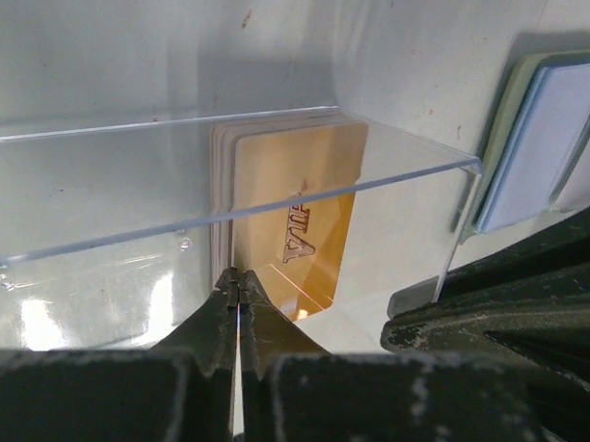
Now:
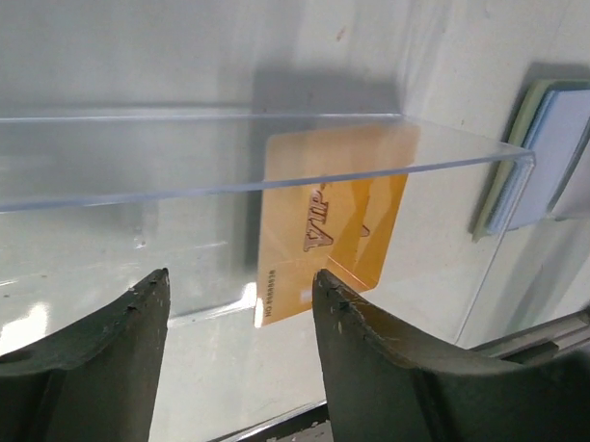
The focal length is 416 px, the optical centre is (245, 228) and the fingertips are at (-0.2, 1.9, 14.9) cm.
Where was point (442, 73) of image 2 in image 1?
[392, 55]
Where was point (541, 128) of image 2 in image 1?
[532, 112]
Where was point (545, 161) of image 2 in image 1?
[541, 148]
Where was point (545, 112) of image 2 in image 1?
[536, 92]
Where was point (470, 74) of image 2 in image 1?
[433, 54]
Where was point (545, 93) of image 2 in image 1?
[535, 71]
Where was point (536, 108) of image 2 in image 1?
[525, 88]
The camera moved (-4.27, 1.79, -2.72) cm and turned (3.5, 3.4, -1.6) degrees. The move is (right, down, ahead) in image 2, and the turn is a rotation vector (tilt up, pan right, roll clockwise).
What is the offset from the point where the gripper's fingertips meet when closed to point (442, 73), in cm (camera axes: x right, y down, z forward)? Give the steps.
In image 1: (392, 55)
Lens distortion: small
With the camera's turn undone = (392, 55) rotated by (-3.5, -3.4, 1.6) degrees = (366, 91)
Disparity in x = 366 - 442 = -76 px
Pixels from centre = 366 - 245 = 121 px
Depth = (focal length × move right - pixels from centre × move ahead) / disparity = (416 × (-4.27) - 121 × (-2.72)) / (-76) = (-1776.32 - (-329.12)) / (-76) = -1447.2 / (-76) = 19.0 cm
Right of the camera = (x - centre x) × depth / focal length = (442 - 245) × 19.0 / 416 = 9.0 cm
Down from the camera = (y - centre y) × depth / focal length = (73 - 228) × 19.0 / 416 = -7.1 cm
From the fingertips = (right, down, depth) - fingertips = (9.0, -7.1, 19.0) - (-0.2, 1.9, 14.9) = (9.2, -9.0, 4.1) cm
Would closing now pinch that exact spot? no
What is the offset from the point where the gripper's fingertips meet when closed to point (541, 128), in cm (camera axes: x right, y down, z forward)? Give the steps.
In image 1: (532, 112)
Lens distortion: small
With the camera's turn undone = (532, 112) rotated by (-3.5, -3.4, 1.6) degrees = (496, 150)
Disparity in x = 496 - 541 = -45 px
Pixels from centre = 496 - 245 = 251 px
Depth = (focal length × move right - pixels from centre × move ahead) / disparity = (416 × (-4.27) - 251 × (-2.72)) / (-45) = (-1776.32 - (-682.72)) / (-45) = -1093.6 / (-45) = 24.3 cm
Right of the camera ≈ 17.5 cm
Down from the camera ≈ -6.0 cm
From the fingertips = (right, down, depth) - fingertips = (17.5, -6.0, 24.3) - (-0.2, 1.9, 14.9) = (17.7, -7.9, 9.4) cm
Would closing now pinch that exact spot? no
